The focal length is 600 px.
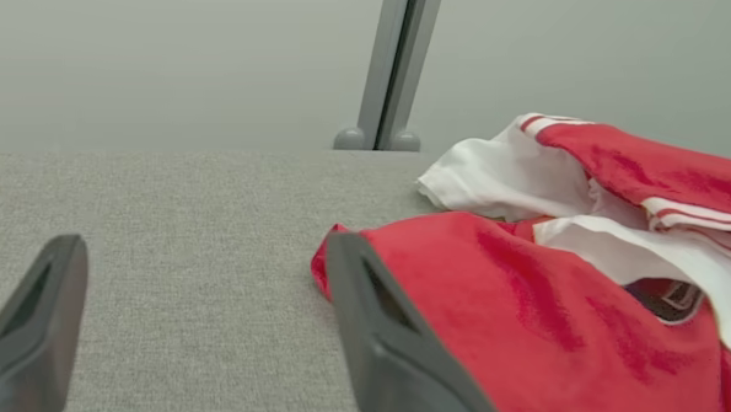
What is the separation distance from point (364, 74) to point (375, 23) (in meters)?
0.064

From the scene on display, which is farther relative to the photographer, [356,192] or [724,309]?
[356,192]

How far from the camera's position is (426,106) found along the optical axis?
2.690 feet

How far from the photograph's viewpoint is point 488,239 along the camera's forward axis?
1.042 ft

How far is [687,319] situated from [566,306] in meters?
0.049

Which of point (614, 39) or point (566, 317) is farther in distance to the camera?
point (614, 39)

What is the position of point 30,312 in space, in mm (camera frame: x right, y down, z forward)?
(-47, 15, 78)

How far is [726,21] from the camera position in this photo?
85.7 centimetres

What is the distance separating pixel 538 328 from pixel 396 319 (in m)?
0.202

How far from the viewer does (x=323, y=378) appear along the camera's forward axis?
25.5cm

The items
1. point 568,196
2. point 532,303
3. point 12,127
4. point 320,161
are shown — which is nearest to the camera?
point 532,303

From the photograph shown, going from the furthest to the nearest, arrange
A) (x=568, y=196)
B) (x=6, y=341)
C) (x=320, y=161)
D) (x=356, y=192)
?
(x=320, y=161), (x=356, y=192), (x=568, y=196), (x=6, y=341)

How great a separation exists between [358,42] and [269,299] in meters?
0.522

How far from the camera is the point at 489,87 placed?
2.714 feet

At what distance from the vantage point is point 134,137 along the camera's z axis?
73.3 centimetres

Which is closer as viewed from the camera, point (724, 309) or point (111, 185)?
point (724, 309)

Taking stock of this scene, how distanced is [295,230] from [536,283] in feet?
0.422

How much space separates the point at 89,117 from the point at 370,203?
47.7 centimetres

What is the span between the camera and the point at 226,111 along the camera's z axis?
75.0 centimetres

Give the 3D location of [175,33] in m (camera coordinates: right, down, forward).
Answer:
(-0.220, -0.203, 0.680)

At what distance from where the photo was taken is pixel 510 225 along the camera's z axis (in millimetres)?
357

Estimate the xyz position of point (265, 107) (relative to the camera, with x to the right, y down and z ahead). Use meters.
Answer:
(-0.125, -0.125, 0.763)

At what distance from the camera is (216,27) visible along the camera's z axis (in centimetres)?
69.1
